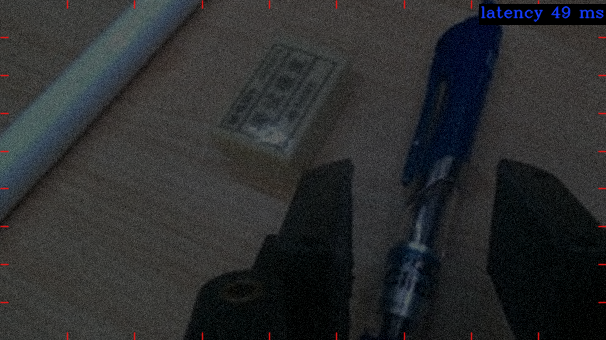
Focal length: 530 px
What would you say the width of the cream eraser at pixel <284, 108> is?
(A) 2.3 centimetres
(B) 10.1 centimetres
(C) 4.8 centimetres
(A) 2.3 centimetres
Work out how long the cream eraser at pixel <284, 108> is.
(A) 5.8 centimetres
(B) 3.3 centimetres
(B) 3.3 centimetres
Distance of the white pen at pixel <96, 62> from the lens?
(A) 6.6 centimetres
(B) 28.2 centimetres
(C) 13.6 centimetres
(C) 13.6 centimetres
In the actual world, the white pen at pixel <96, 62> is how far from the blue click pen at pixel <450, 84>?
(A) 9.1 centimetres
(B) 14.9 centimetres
(A) 9.1 centimetres
